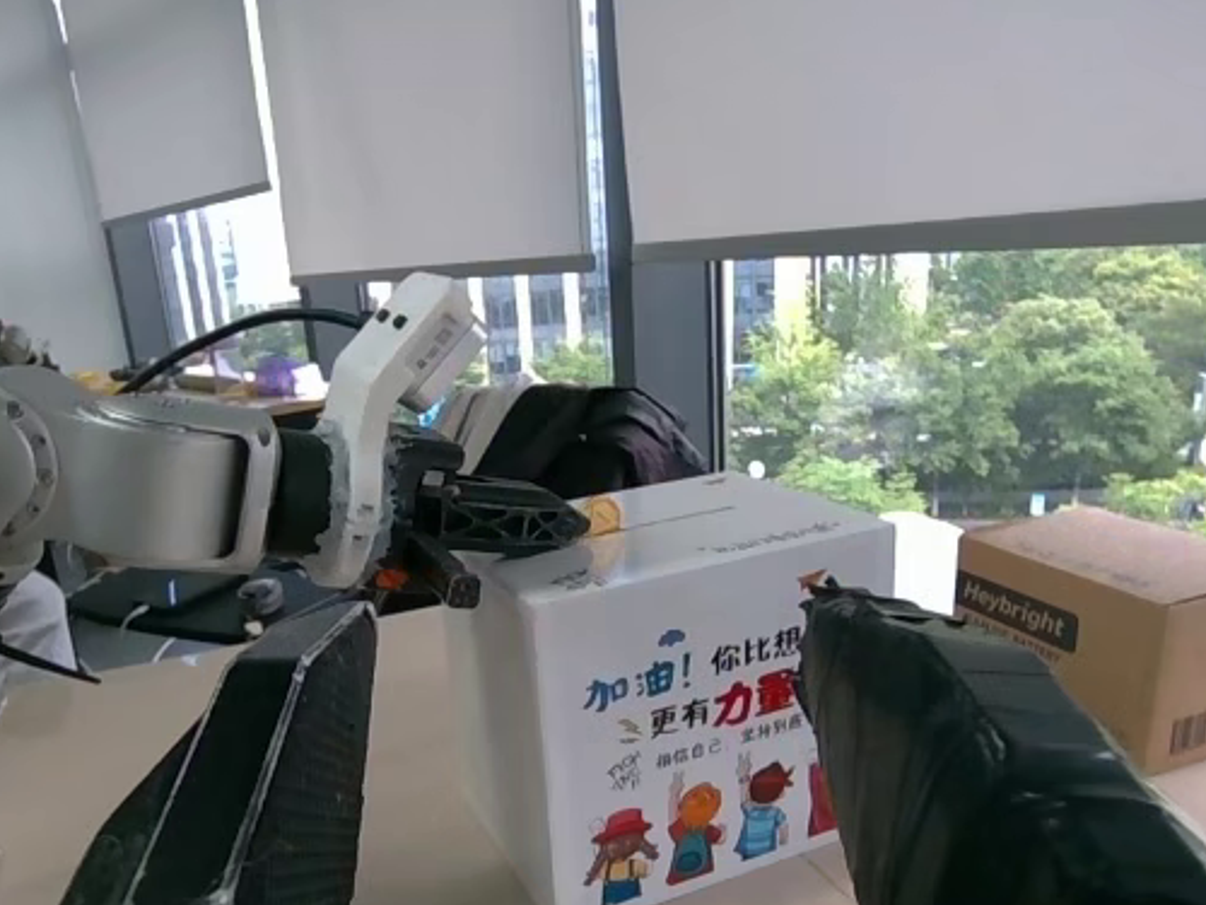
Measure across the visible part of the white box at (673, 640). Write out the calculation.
Physical size ≈ 17.7 cm
Edge pixels: (623, 494), (751, 868)
Size in the image = √((751 - 623)² + (868 - 494)²) = 395 px
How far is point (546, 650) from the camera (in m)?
0.347
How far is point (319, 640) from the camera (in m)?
0.084
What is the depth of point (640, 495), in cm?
45.9
